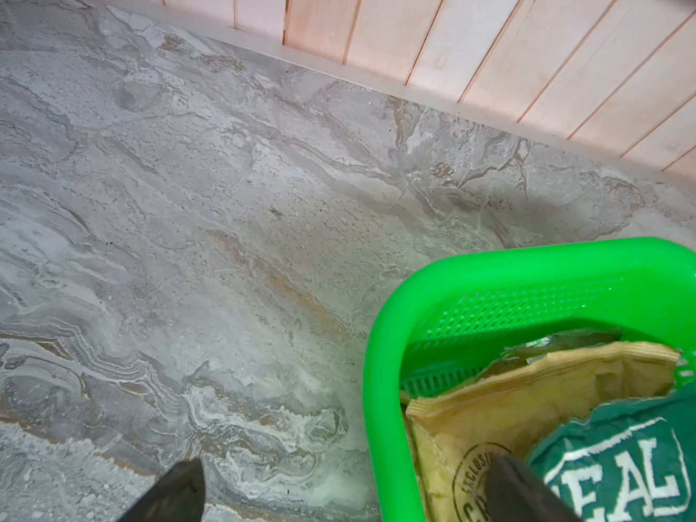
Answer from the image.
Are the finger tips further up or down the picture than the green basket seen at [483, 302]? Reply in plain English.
The finger tips are further down in the picture.
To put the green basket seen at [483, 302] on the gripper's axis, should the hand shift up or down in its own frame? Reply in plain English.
The gripper should go down.
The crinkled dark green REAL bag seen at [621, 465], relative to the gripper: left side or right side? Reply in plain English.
That's right.
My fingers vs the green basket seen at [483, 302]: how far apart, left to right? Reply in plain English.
It's 8.0 cm right.
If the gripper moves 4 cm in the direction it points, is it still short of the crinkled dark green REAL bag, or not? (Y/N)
Y.
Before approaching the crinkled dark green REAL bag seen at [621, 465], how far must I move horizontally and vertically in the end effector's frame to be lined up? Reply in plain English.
You'd move 14.9 cm right and 8.8 cm down.
